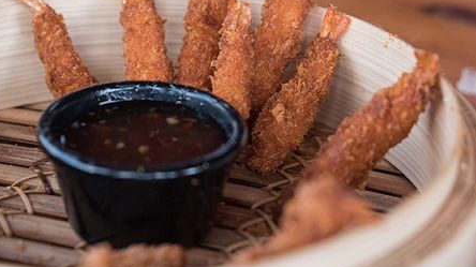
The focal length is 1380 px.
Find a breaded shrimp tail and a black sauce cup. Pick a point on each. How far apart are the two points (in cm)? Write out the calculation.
Breaded shrimp tail: pixel (374, 128), depth ≈ 48.9 cm
Black sauce cup: pixel (151, 187), depth ≈ 44.7 cm
Gap in the image plane ≈ 8.0 cm
Depth gap = 48.9 − 44.7 = 4.2 cm
Distance = √(gap in the image plane² + depth gap²) = √(8.0² + 4.2²) = 9.0 cm
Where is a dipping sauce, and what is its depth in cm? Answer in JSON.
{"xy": [143, 133], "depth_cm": 47.7}
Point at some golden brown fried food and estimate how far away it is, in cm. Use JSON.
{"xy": [282, 24], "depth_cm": 54.2}
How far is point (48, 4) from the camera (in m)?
0.56
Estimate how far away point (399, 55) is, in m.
0.52
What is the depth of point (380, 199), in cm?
50.9
